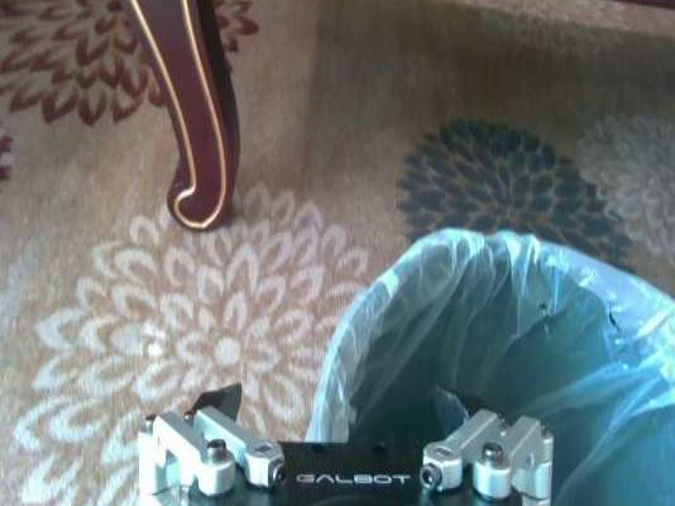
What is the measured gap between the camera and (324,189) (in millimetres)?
679

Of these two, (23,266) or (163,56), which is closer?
(163,56)

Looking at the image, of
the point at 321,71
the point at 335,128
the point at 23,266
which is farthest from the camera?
the point at 321,71

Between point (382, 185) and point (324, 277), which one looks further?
point (382, 185)

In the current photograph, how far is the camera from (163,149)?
68.4 centimetres

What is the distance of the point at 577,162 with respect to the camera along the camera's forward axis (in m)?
0.787

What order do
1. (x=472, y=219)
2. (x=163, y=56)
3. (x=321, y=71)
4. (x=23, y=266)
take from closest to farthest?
(x=163, y=56) < (x=23, y=266) < (x=472, y=219) < (x=321, y=71)

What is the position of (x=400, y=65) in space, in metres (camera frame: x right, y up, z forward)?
(0.136, 0.312, 0.918)

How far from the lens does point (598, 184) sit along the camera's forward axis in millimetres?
756

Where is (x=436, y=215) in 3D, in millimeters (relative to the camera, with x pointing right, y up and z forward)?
(158, 45, 669)

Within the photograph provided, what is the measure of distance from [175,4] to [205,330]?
0.292 metres

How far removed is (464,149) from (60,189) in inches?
27.16

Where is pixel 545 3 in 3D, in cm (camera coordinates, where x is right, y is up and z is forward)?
(58.8, 53.1, 119.2)

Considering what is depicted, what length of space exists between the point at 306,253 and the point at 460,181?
29.9 cm

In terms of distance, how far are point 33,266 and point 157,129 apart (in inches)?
10.37

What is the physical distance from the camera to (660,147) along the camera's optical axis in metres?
0.851

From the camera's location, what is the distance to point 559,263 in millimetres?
282

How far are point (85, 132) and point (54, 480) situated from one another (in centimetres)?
46.3

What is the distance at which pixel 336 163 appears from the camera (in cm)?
71.2

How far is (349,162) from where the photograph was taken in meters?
0.716

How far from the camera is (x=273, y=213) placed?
0.641 metres

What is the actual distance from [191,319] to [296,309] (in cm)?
14.0
